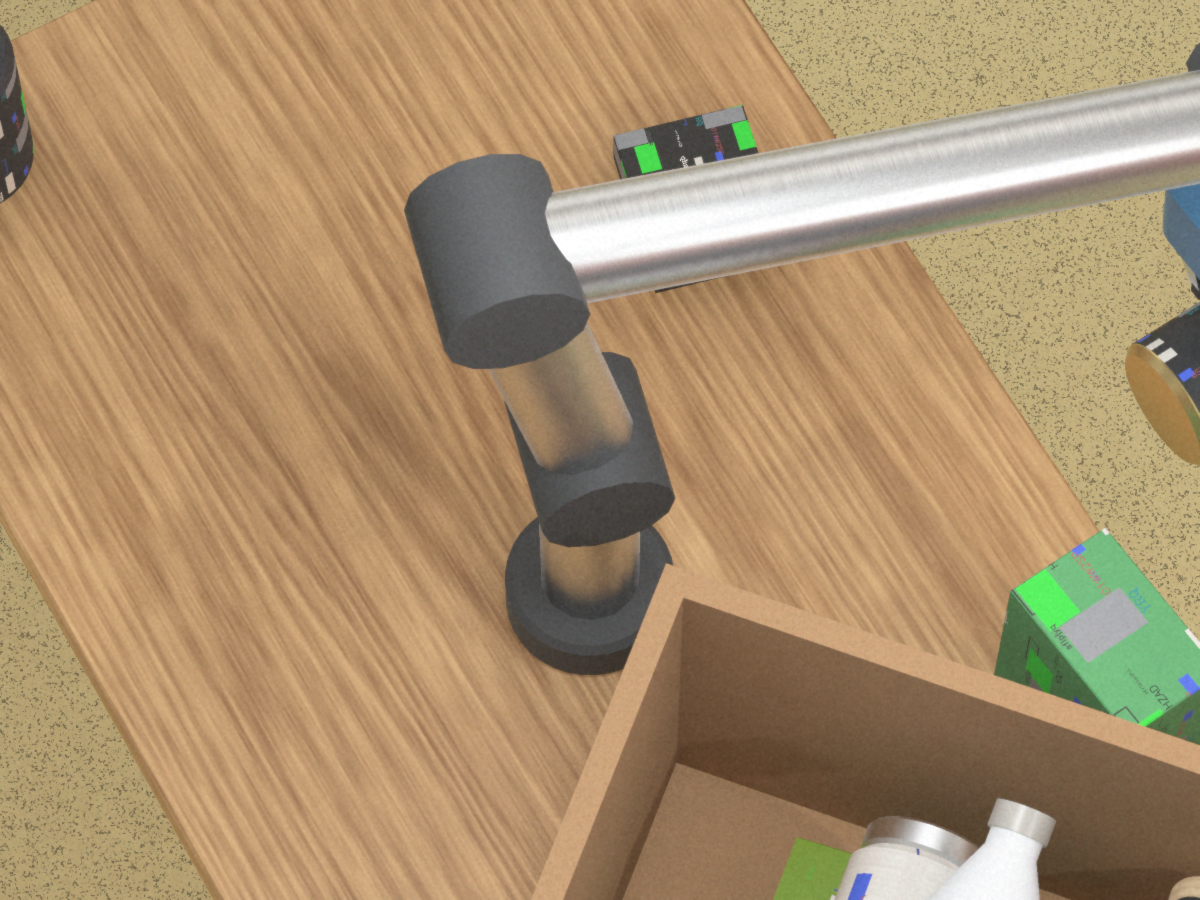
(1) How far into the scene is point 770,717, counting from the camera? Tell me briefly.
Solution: I'd say 2.43 m.
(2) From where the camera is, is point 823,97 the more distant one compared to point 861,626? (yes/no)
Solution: yes
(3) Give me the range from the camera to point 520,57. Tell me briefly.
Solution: I'd say 2.72 m.
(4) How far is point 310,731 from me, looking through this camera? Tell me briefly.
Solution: The camera is 2.55 m from point 310,731.
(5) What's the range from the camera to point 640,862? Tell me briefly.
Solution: Looks like 2.51 m.
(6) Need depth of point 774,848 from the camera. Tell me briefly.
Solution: 2.52 m.
